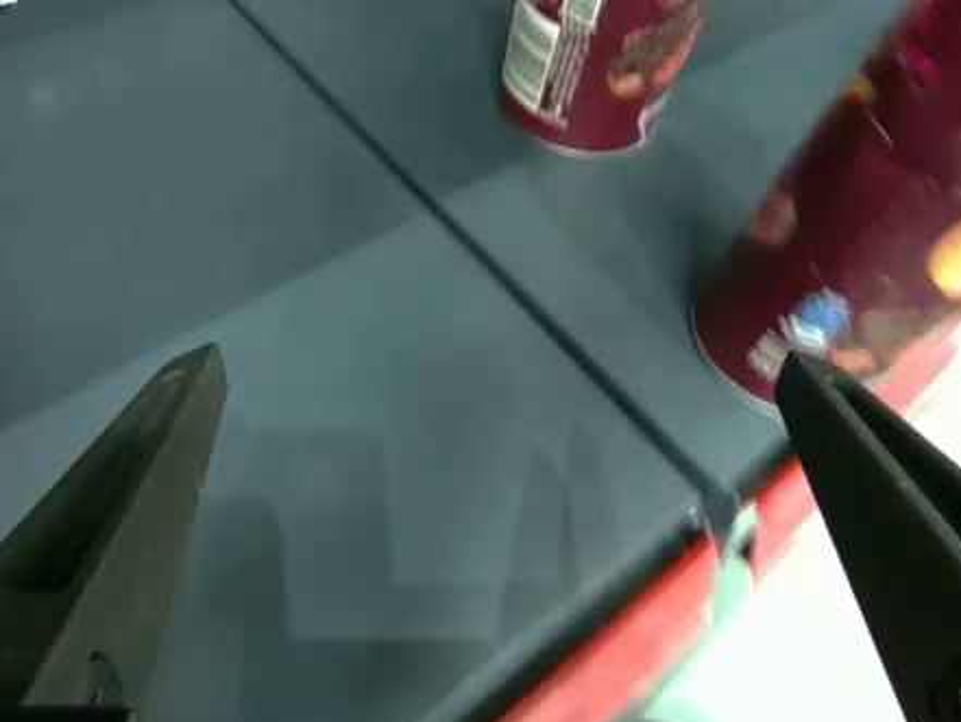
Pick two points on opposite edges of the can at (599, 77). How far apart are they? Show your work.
Physical span ≈ 6.4 cm
Edges: (502, 77), (674, 77)
Span in pixels = 674 − 502 = 172 px
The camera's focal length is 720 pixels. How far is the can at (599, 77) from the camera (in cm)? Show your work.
Distance = focal length × physical span ÷ span in pixels = 720 × 6.4 ÷ 172 = 26.8 cm
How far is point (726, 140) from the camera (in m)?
0.298
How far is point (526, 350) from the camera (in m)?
0.232
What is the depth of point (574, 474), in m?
0.212
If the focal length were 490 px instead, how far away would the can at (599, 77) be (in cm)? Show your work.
Distance = focal length × physical span ÷ span in pixels = 490 × 6.4 ÷ 172 = 18.2 cm
